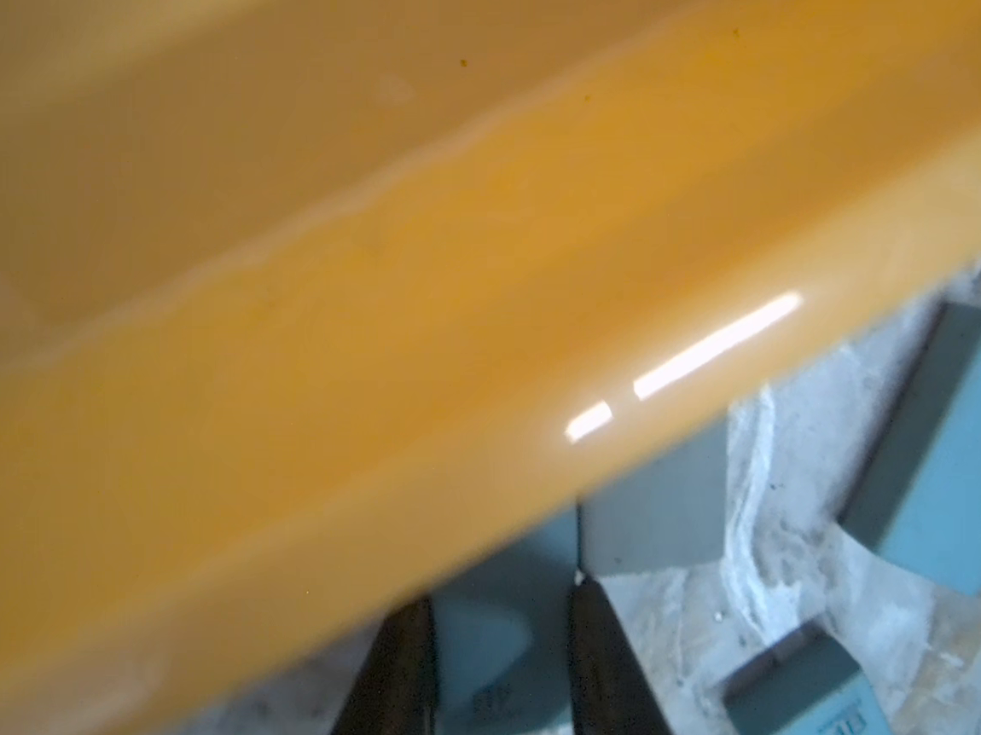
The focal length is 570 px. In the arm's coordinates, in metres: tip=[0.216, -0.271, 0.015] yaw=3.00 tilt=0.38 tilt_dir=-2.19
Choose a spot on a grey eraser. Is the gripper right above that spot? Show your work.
Grey eraser: pixel (653, 522)
Spot straight below the gripper: (505, 610)
Error right in the picture ≈ 0.022 m
Error up in the picture ≈ 0.016 m
Picture right, in the arm's axes = (cos(yaw), sin(yaw)) = (cos(3.00), sin(3.00)) = (-0.990, 0.141)
Picture up, in the arm's axes = (-sin(yaw), cos(yaw)) = (-0.141, -0.990)
Move = error right × picture right + error up × picture up = 0.022 × (-0.990, 0.141) + 0.016 × (-0.141, -0.990) = (-0.024, -0.013) m
Target = tip + move = (0.216, -0.271) + (-0.024, -0.013) = (0.192, -0.284) m
Distance to move = √((-0.024)² + (-0.013)²) = 0.027 m
Lined up (within 0.02 m)? 0.027 ≥ 0.02, so no
